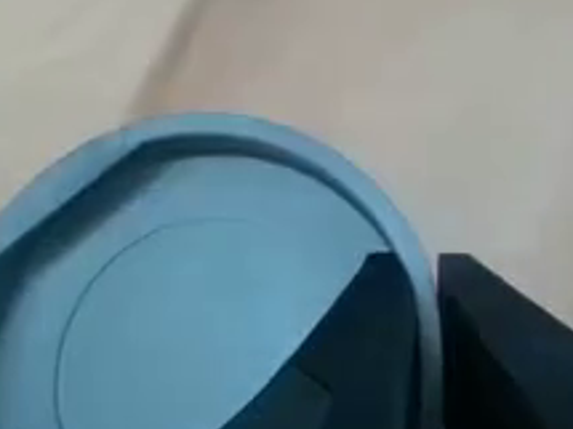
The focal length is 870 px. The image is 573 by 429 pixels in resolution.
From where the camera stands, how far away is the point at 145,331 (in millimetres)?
113

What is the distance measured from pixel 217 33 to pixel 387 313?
0.383 feet

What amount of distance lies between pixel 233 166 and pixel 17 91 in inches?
3.86

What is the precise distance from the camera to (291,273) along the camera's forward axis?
0.111 meters

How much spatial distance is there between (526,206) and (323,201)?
6.9cm

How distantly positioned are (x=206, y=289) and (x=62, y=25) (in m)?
0.107

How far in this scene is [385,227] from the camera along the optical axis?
0.106 metres

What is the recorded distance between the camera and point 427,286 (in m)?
0.097

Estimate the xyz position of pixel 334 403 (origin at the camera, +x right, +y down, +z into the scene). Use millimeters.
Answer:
(4, 15, 69)

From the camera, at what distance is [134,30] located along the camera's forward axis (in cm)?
19.3

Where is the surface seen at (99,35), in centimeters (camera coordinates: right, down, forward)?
(-4.2, -4.0, 19.4)

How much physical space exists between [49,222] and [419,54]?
94 millimetres

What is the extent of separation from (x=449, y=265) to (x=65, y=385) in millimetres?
51

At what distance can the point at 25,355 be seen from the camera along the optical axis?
0.379 feet

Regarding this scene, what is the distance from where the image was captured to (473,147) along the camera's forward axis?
0.563 feet

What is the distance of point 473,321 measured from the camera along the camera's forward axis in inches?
3.34

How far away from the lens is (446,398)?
0.309 feet

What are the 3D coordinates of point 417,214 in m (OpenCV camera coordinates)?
(0.026, 0.000, 0.170)
